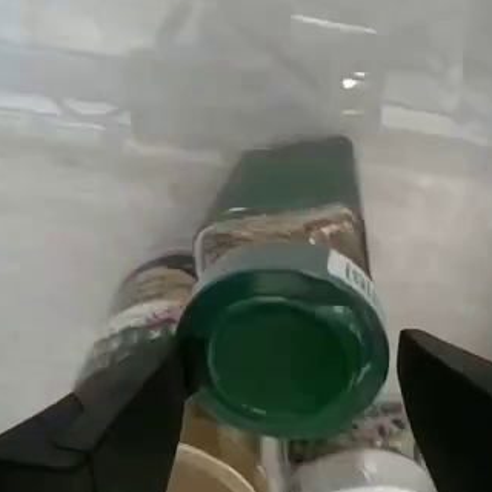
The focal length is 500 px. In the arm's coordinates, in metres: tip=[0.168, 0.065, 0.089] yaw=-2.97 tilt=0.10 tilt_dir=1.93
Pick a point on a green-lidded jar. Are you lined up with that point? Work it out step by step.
Green-lidded jar: pixel (285, 348)
Going straight down, the gripper lands at: (298, 347)
Offset right in the image ~ -0.004 m
Offset up in the image ~ 0.009 m
Image right, in the arm's axes = (cos(yaw), sin(yaw)) = (cos(-2.97), sin(-2.97)) = (-0.985, -0.171)
Image up, in the arm's axes = (-sin(yaw), cos(yaw)) = (0.171, -0.985)
Move = offset right * image right + offset up * image up = -0.004 * (-0.985, -0.171) + 0.009 * (0.171, -0.985) = (0.005, -0.008) m
Target = tip + move = (0.168, 0.065) + (0.005, -0.008) = (0.173, 0.057) m
Length of the move = sqrt(0.005**2 + (-0.008)**2) = 0.009 m
Lined up (within 0.02 m)? 0.009 < 0.02, so yes
